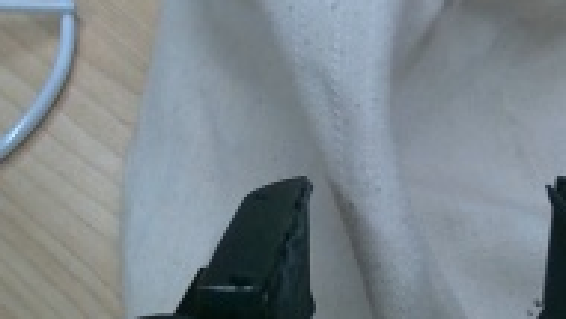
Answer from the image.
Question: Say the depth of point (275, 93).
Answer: 18.2 centimeters

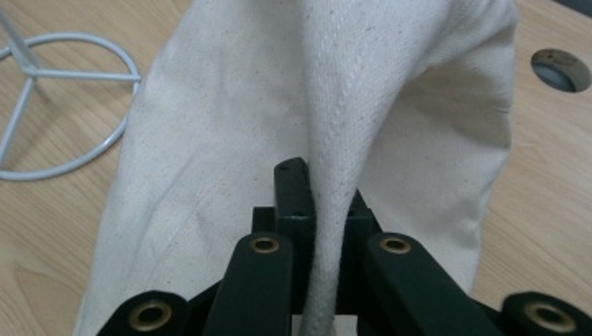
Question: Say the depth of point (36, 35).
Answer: 28.7 centimeters

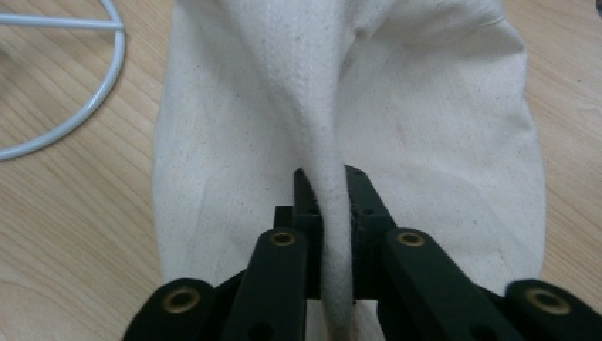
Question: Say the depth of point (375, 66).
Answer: 14.5 centimeters

